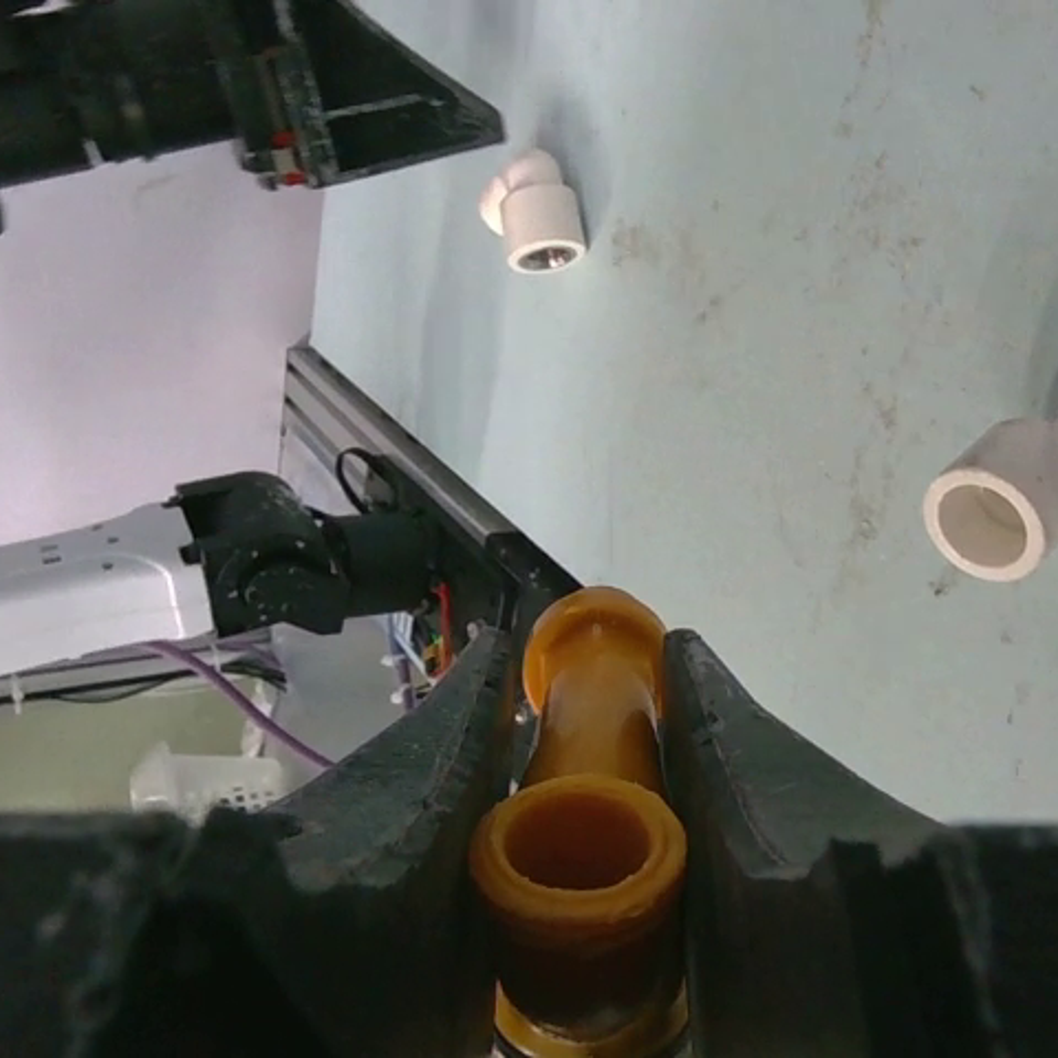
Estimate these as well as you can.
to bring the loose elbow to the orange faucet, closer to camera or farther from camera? closer
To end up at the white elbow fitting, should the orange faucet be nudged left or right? right
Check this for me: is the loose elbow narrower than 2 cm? no
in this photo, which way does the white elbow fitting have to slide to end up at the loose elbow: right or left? left
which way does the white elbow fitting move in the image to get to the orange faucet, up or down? down
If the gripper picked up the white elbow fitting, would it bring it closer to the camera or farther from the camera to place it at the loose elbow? farther
